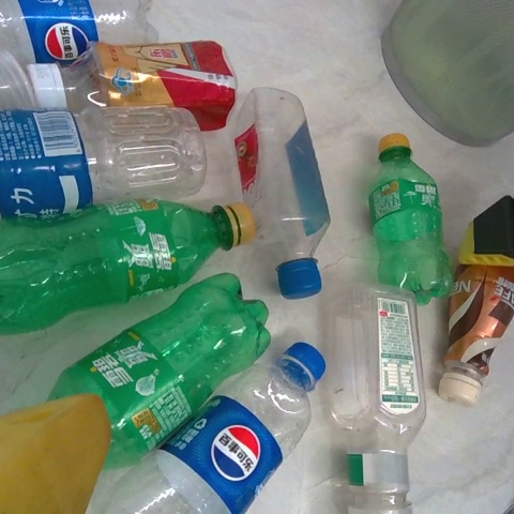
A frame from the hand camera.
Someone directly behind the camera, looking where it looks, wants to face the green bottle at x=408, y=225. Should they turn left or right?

right

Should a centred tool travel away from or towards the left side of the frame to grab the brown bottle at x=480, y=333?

away from

